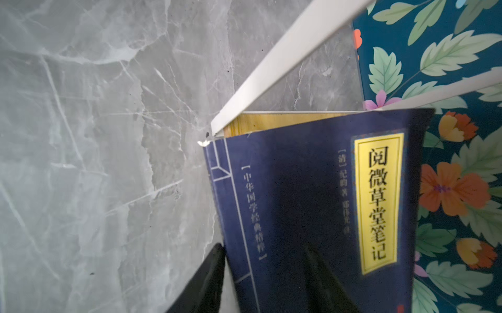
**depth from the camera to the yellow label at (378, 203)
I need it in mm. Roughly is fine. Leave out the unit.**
120

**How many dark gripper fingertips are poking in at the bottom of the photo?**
There are two dark fingertips at the bottom.

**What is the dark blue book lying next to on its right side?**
A teal floral-patterned item

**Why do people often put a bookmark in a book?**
A bookmark helps them find the page where they stopped reading.

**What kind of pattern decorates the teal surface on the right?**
Flowers and leaves

